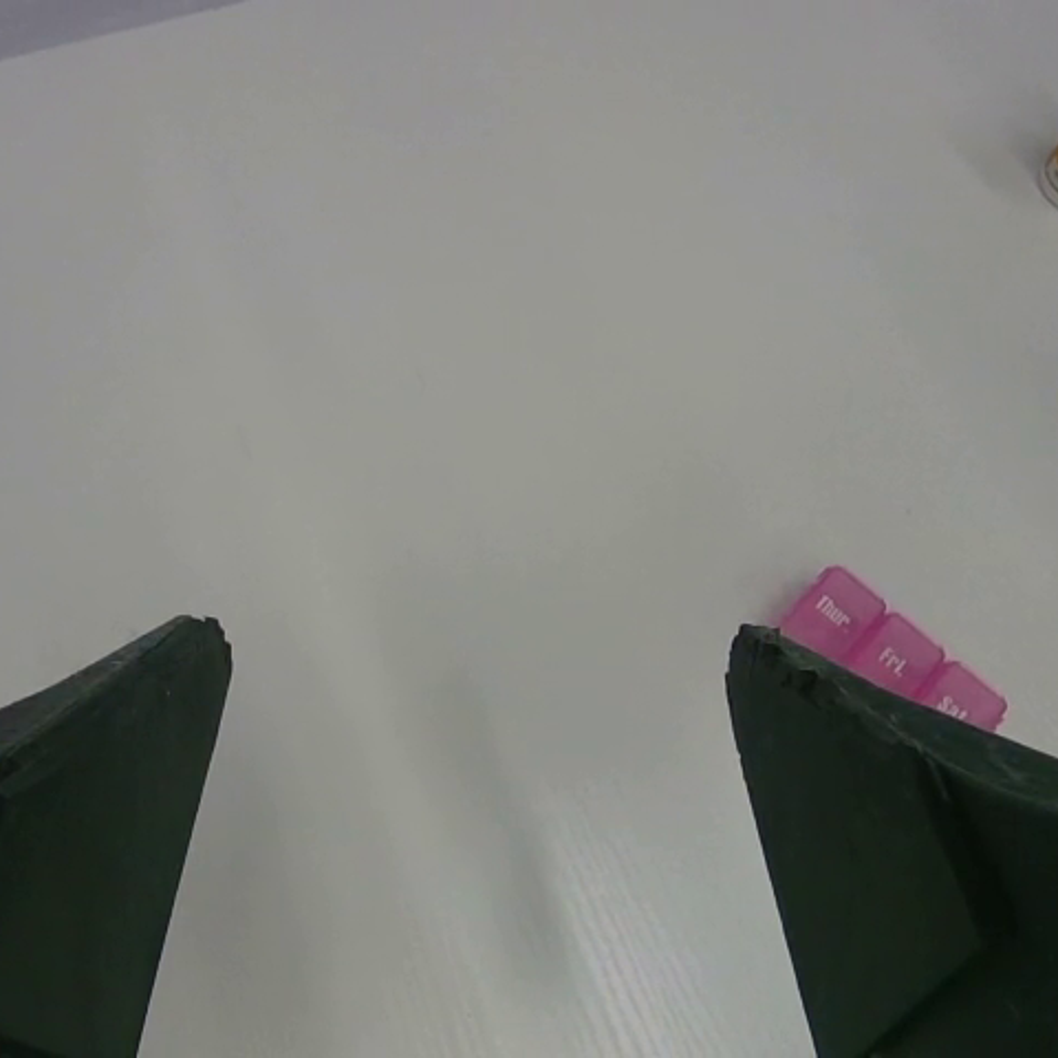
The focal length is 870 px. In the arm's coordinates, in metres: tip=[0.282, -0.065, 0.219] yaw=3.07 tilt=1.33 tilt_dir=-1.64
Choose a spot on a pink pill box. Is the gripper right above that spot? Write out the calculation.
Pink pill box: pixel (840, 618)
Where the gripper would land: (480, 812)
Error right in the image ≈ 0.143 m
Error up in the image ≈ 0.070 m
Image right, in the arm's axes = (cos(yaw), sin(yaw)) = (cos(3.07), sin(3.07)) = (-0.997, 0.072)
Image up, in the arm's axes = (-sin(yaw), cos(yaw)) = (-0.072, -0.997)
Move = error right × image right + error up × image up = 0.143 × (-0.997, 0.072) + 0.070 × (-0.072, -0.997) = (-0.148, -0.059) m
Target = tip + move = (0.282, -0.065) + (-0.148, -0.059) = (0.134, -0.124) m
Distance to move = √((-0.148)² + (-0.059)²) = 0.159 m
Lined up (within 0.02 m)? 0.159 ≥ 0.02, so no
